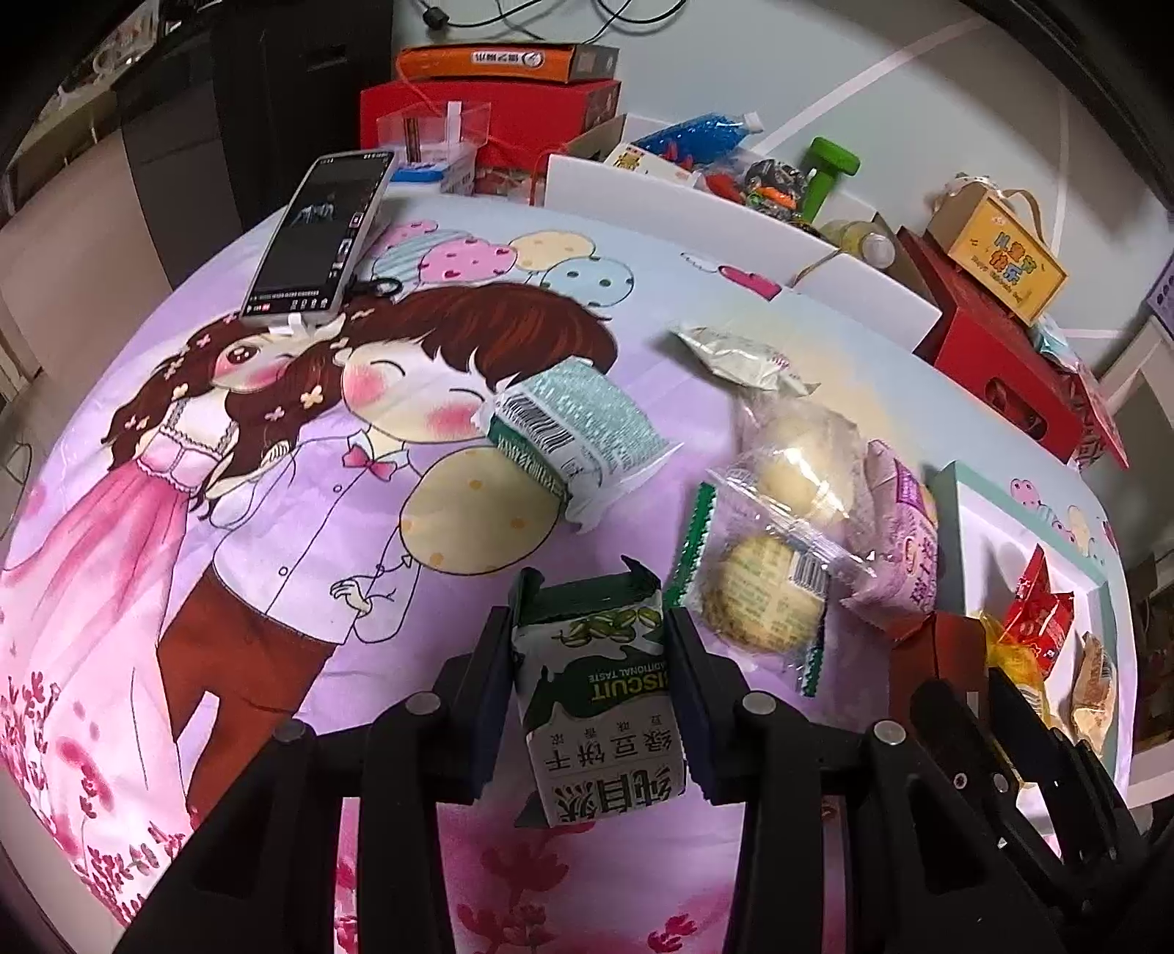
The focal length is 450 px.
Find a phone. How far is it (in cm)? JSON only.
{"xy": [320, 240], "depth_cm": 22.8}
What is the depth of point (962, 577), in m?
0.177
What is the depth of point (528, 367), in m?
0.227
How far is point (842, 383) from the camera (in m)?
0.272
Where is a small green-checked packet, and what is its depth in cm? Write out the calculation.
Location: (564, 425)
Edges: (523, 381), (632, 490)
Size in pixels = sqrt((632 - 523)^2 + (490 - 381)^2) = 154 px
Physical size ≈ 6.7 cm
Distance from the camera = focal length * physical size / size in pixels = 450 * 6.7 / 154 = 19.6 cm
